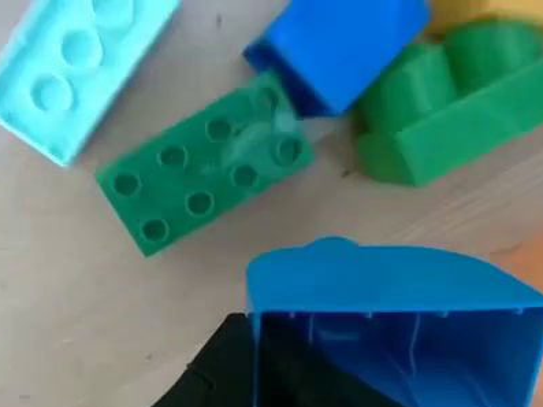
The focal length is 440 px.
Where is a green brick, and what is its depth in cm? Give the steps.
Pixel: (237, 148)
Edges: (119, 217), (294, 114)
Apparent size = sqrt((294 - 119)**2 + (217 - 114)**2) = 203 px
Physical size ~ 6.2 cm
Depth = focal length * physical size / apparent size = 440 * 6.2 / 203 = 13.4 cm
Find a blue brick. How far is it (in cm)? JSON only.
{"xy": [334, 40], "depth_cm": 12.1}
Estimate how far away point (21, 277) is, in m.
0.159
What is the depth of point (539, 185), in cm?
17.2
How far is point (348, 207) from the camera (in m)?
0.166
